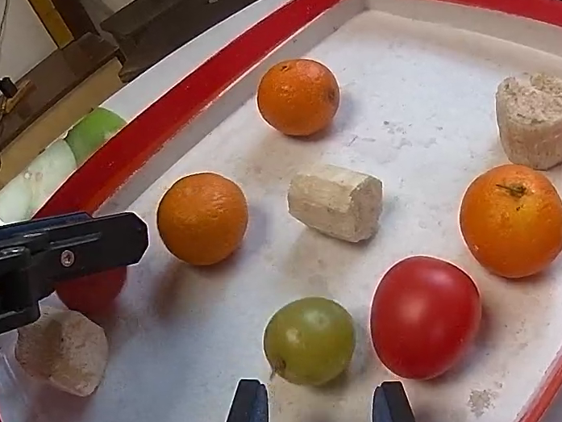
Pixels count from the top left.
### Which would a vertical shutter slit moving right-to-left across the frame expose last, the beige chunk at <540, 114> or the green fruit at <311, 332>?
the green fruit

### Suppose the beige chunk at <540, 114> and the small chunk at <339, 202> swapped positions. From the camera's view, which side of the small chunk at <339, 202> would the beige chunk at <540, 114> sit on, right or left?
left

